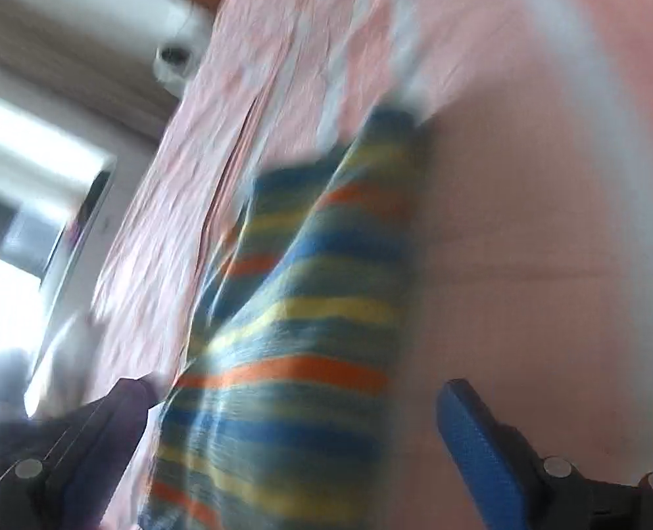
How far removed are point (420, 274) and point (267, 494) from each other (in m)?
0.113

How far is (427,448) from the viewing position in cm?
13.6

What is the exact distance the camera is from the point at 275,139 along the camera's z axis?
1.277 ft

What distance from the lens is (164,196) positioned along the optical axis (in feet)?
2.244

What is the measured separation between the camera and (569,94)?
149mm

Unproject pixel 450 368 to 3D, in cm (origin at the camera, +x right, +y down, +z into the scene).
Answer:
(4.8, 3.9, 14.7)

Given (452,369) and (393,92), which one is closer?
(452,369)

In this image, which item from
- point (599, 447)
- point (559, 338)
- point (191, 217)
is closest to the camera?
point (599, 447)

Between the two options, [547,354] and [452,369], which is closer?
[547,354]

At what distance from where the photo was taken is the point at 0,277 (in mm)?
2348

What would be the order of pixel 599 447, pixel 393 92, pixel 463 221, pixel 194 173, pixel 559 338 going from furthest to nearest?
pixel 194 173 → pixel 393 92 → pixel 463 221 → pixel 559 338 → pixel 599 447

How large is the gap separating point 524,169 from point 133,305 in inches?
21.05

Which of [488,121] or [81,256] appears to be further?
[81,256]

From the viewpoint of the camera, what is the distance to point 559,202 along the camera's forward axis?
0.139 meters

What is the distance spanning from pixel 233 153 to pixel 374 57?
8.56 inches

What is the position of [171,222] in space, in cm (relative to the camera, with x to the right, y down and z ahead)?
(-21.5, -6.1, 53.9)

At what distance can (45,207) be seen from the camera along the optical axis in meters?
2.446

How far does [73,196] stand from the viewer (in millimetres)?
2500

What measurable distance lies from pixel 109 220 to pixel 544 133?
2.393 m

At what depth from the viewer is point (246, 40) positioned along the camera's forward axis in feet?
2.590

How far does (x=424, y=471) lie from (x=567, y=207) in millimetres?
111

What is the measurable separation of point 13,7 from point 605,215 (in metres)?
2.896

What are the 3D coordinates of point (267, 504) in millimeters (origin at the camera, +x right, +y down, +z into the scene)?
(-20, 88, 131)
